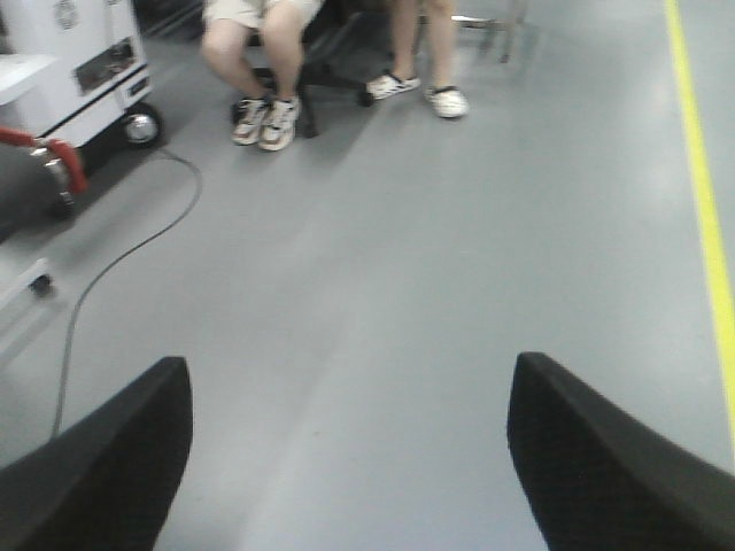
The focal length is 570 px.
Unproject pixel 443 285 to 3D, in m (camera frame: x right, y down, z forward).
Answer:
(0.262, 0.103, 1.647)

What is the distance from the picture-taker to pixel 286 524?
3.800 feet

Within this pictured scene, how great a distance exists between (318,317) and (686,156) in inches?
60.07

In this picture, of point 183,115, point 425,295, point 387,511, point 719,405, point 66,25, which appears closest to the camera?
point 387,511

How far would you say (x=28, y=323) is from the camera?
1.60m

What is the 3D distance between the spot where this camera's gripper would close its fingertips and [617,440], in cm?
5.3

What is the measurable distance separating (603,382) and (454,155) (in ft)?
3.50

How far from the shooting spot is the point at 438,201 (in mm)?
1956

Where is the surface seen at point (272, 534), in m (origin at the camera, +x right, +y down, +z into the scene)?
(-0.162, 0.572, 1.146)

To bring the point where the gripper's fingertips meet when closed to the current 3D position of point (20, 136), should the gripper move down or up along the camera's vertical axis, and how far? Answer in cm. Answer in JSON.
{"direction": "up", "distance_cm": 20.8}

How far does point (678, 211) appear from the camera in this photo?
187.1 cm

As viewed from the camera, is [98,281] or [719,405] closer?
[719,405]

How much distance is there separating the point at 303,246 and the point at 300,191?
0.991ft

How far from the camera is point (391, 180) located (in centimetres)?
205.5

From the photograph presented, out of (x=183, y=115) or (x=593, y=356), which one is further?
(x=183, y=115)

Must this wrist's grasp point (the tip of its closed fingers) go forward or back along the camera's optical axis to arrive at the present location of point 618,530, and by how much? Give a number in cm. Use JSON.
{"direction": "back", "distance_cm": 4.2}

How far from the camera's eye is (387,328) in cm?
153.2

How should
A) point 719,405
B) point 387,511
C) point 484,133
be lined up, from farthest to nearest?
point 484,133, point 719,405, point 387,511

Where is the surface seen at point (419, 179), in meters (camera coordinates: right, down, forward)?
(0.240, -0.256, 2.056)

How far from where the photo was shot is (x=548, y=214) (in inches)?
74.07

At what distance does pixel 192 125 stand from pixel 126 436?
247.5cm

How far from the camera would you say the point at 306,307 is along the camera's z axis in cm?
160.1

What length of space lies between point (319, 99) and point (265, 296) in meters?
1.22

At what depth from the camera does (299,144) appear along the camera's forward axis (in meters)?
2.26

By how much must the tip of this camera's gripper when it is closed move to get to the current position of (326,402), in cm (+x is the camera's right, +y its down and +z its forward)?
(-6.5, 33.7, 124.6)

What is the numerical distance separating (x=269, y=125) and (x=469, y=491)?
1543mm

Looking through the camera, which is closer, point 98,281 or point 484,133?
point 98,281
